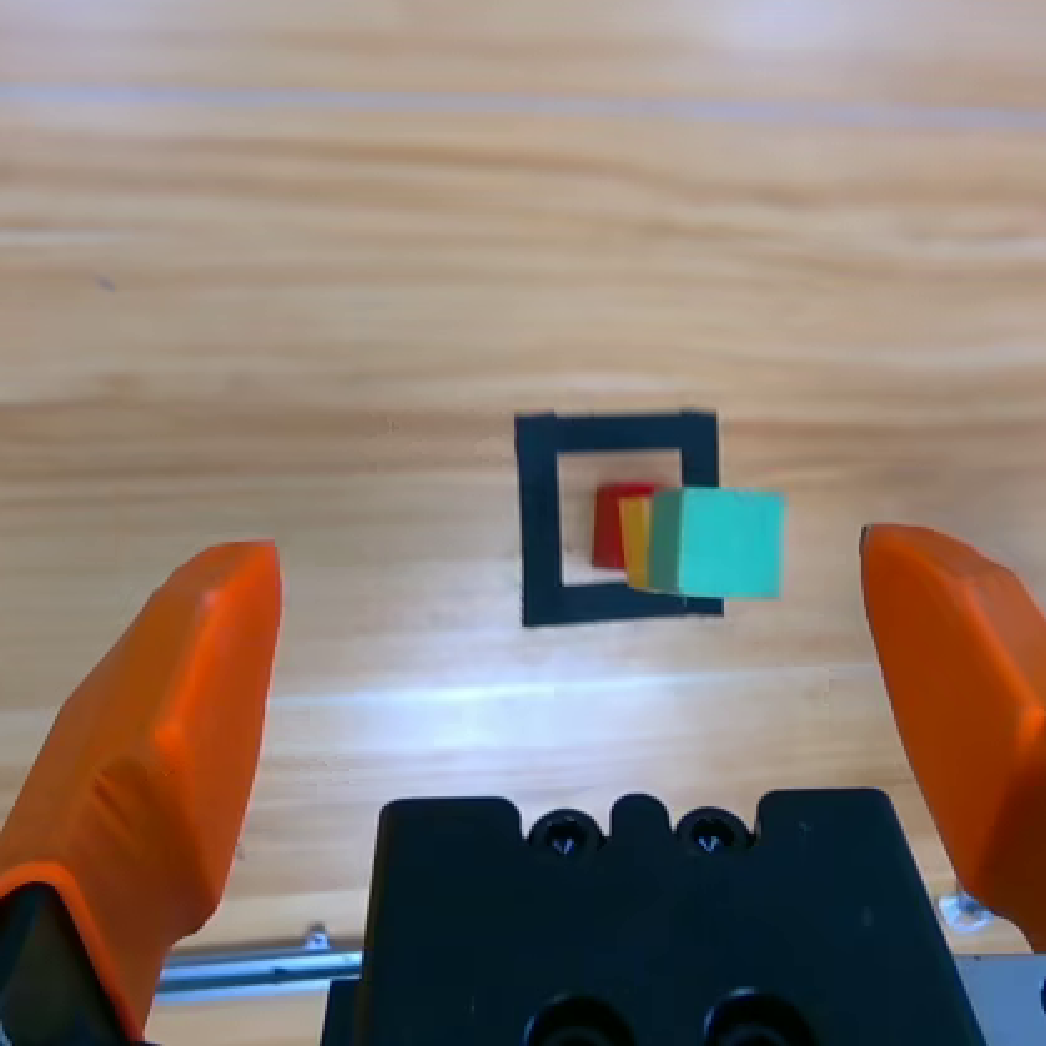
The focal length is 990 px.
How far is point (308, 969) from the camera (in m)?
0.443
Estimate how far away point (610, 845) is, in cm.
7.7
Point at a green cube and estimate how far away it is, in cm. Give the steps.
Location: (717, 537)
Endpoints: (649, 539), (779, 545)
Span in the image = √((779 - 649)² + (545 - 539)²) = 130 px
Physical span ≈ 5.0 cm
Distance from the camera = focal length × physical span / span in the image = 990 × 5.0 / 130 = 38.1 cm
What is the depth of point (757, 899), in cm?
7.2
